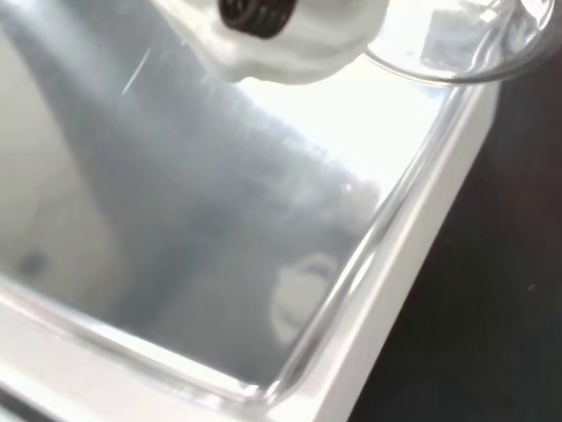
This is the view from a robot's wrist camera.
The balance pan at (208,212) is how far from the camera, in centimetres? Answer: 25.6cm, roughly.
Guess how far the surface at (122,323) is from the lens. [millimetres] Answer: Somewhere near 234mm.
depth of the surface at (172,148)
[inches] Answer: Looks like 10.8in.
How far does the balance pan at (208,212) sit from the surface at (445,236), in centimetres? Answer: About 9.3cm apart.
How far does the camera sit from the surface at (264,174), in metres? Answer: 0.263m or so.
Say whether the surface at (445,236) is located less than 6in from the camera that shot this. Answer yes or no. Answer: No
